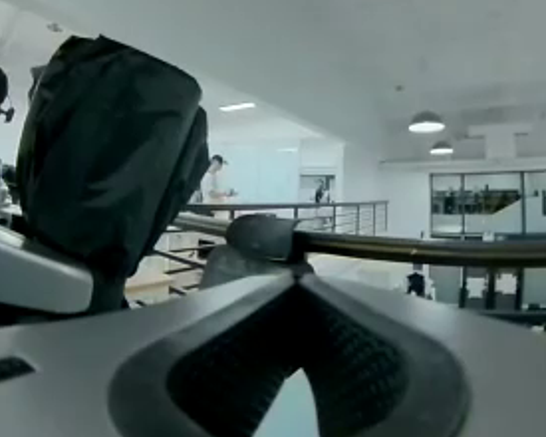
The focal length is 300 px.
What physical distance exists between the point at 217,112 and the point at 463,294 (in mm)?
7213

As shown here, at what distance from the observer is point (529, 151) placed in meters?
5.03

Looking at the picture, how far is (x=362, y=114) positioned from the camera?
503.3 centimetres

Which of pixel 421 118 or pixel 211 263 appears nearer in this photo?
pixel 211 263

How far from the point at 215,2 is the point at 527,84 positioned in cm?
539.1

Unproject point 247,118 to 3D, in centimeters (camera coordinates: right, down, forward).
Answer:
(-55.7, -202.2, 587.9)

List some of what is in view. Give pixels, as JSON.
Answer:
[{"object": "umbrella", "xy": [110, 144]}]

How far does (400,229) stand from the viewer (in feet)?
21.18

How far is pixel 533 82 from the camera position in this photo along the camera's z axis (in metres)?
3.76

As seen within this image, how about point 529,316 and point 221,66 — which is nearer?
point 529,316

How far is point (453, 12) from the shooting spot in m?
2.67

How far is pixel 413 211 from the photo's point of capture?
20.706 ft

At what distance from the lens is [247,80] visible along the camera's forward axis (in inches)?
113.06

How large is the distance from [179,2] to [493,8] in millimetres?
3651

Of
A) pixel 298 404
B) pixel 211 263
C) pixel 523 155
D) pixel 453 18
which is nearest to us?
pixel 298 404

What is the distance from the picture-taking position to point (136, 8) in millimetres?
1831

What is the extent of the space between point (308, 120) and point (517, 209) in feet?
16.98

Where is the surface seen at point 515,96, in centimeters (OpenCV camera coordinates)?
(470.3, -207.1, 434.6)
